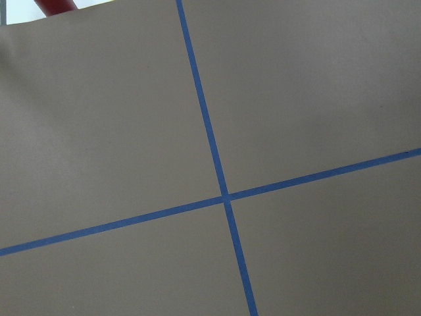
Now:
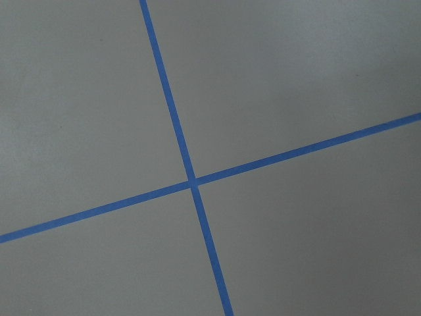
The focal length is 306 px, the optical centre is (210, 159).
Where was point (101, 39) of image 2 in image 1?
[148, 66]
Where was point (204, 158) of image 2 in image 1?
[237, 176]
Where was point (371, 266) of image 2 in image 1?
[394, 286]
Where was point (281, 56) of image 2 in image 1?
[310, 87]
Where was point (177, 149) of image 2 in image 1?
[212, 166]
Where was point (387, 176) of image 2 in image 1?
[409, 201]
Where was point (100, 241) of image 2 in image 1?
[139, 247]
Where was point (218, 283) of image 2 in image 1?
[247, 293]
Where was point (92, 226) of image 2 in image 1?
[132, 233]
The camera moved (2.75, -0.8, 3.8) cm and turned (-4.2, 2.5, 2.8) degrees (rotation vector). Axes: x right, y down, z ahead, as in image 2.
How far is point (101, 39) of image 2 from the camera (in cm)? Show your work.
In image 1: (148, 66)
Lens distortion: small
Without the rotation = (148, 66) rotated by (4.2, -2.5, -2.8) degrees = (127, 43)
Parallax in x = 127 - 101 = 26 px
Pixels from centre = 127 - 210 = -83 px
Depth = (focal length × move right - pixels from centre × move ahead) / parallax = (306 × 2.75 - (-83) × 3.8) / 26 = (841.5 - (-315.4)) / 26 = 1156.9 / 26 = 44.5 cm
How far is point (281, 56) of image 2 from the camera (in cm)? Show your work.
In image 1: (310, 87)
Lens distortion: small
Without the rotation = (310, 87) rotated by (4.2, -2.5, -2.8) degrees = (293, 59)
Parallax in x = 293 - 281 = 12 px
Pixels from centre = 293 - 210 = 83 px
Depth = (focal length × move right - pixels from centre × move ahead) / parallax = (306 × 2.75 - 83 × 3.8) / 12 = (841.5 - 315.4) / 12 = 526.1 / 12 = 43.8 cm
